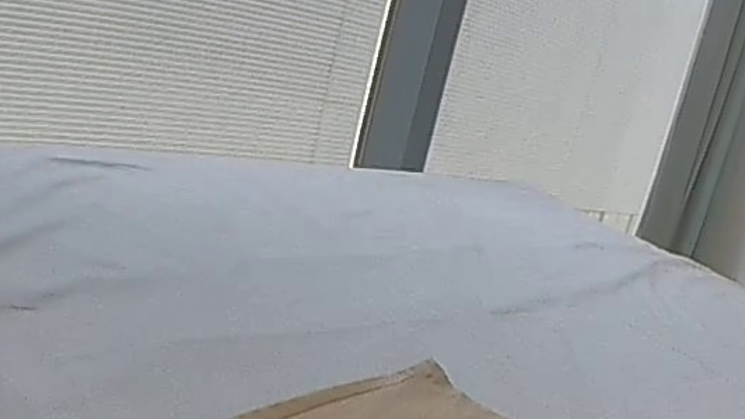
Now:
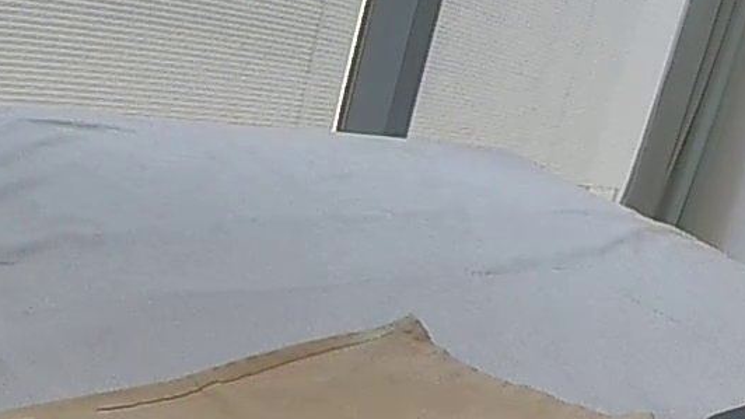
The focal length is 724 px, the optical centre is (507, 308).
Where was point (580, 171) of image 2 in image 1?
[595, 203]
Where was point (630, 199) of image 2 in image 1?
[646, 232]
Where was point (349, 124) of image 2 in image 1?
[366, 158]
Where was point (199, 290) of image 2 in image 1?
[222, 333]
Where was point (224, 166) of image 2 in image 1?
[244, 202]
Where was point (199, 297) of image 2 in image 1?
[223, 340]
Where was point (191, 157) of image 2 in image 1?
[211, 193]
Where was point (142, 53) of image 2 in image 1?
[161, 88]
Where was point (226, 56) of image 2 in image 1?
[244, 90]
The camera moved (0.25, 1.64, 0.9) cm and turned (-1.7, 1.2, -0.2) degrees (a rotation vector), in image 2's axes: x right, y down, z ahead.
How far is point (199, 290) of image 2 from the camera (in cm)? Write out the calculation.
In image 1: (222, 333)
Lens distortion: too large to triangulate
Depth by eye ≈ 55.8 cm
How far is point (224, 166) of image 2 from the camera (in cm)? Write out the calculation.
In image 1: (244, 202)
Lens distortion: too large to triangulate
Depth by eye ≈ 92.6 cm
